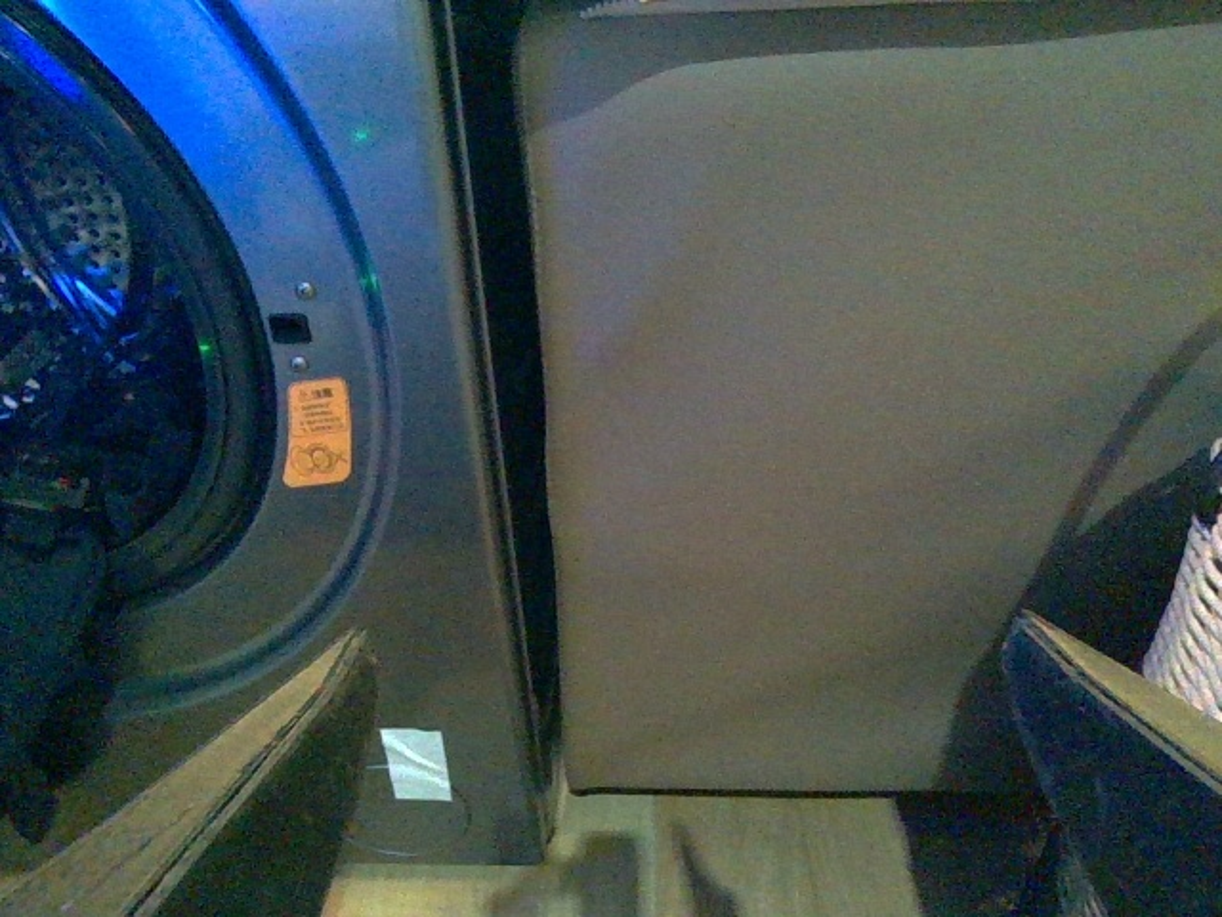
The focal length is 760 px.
If this photo were rotated 360 degrees, which side would the washing machine at <239, 214> be on, right or left?
[A] right
[B] left
Answer:
B
Would a small pan to the left move the washing machine at <239, 214> closer to the edge of the picture?
[A] no
[B] yes
Answer:
A
